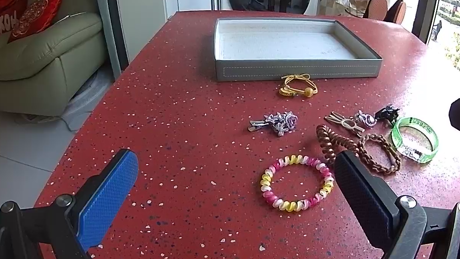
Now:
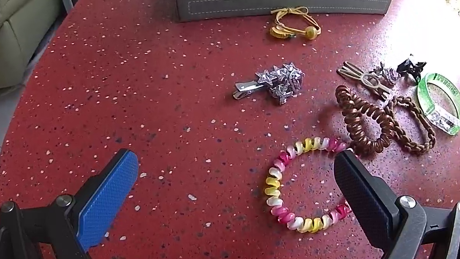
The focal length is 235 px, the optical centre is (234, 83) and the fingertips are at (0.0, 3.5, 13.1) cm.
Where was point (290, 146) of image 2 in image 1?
[281, 159]
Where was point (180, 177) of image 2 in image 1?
[207, 171]
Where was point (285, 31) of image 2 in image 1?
[290, 91]
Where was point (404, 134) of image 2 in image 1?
[372, 159]
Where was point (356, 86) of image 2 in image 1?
[337, 127]
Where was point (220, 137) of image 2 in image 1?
[236, 152]
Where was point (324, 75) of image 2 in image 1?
[314, 120]
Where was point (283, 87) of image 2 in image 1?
[281, 124]
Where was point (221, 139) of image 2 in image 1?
[237, 153]
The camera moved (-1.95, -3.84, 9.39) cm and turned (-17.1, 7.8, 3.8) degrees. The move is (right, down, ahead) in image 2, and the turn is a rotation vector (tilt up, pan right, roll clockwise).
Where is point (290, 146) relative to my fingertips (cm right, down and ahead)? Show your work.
Match in image 1: (281, 159)
Lens distortion: small
Corrected for the turn = (281, 159) rotated by (17.1, -7.8, -3.8) degrees = (249, 84)
Parallax in y = 84 - 146 = -62 px
Pixels from centre = 84 - 83 = 1 px
Depth = (focal length * move down - pixels from centre * move ahead) / parallax = (235 * (-3.84) - 1 * 9.39) / (-62) = (-902.4 - 9.39) / (-62) = -911.79 / (-62) = 14.7 cm
Right of the camera ≈ 3.7 cm
Down from the camera ≈ 4.1 cm
Offset = (right, down, depth) - fingertips = (3.7, 4.1, 14.7) - (0.0, 3.5, 13.1) = (3.7, 0.6, 1.6) cm
Would the fingertips close on that exact spot? maybe
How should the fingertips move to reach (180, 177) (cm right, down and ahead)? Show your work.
Match in image 1: (207, 171)
Lens distortion: small
Corrected for the turn = (207, 171) rotated by (17.1, -7.8, -3.8) degrees = (180, 101)
Parallax in y = 101 - 177 = -76 px
Pixels from centre = 101 - 83 = 18 px
Depth = (focal length * move down - pixels from centre * move ahead) / parallax = (235 * (-3.84) - 18 * 9.39) / (-76) = (-902.4 - 169.02) / (-76) = -1071.42 / (-76) = 14.1 cm
Right of the camera ≈ -3.5 cm
Down from the camera ≈ 6.1 cm
Offset = (right, down, depth) - fingertips = (-3.5, 6.1, 14.1) - (0.0, 3.5, 13.1) = (-3.5, 2.6, 1.0) cm
Would the fingertips close on that exact spot? no
